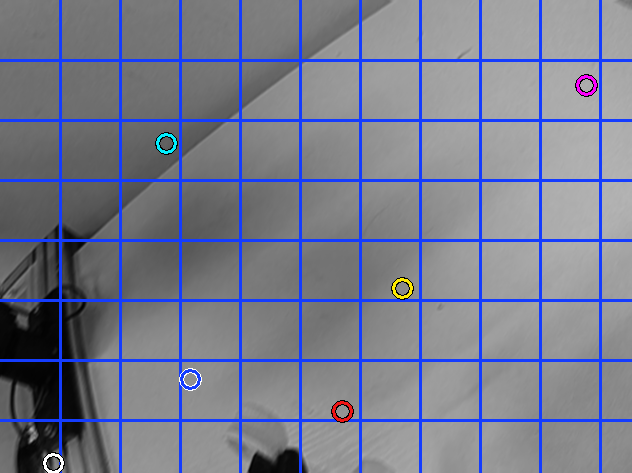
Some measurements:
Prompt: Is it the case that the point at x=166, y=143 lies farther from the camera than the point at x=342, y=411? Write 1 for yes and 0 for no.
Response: 1

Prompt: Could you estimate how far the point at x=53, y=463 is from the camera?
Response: 35.0 centimeters

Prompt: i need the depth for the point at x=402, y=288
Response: 31.2 centimeters

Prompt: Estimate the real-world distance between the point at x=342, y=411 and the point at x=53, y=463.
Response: 32.1 centimeters

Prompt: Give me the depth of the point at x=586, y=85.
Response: 32.1 centimeters

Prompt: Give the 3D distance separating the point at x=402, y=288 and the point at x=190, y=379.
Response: 19.5 centimeters

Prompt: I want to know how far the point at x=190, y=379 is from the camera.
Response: 34.9 centimeters

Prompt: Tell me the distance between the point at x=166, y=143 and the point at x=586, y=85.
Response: 46.6 centimeters

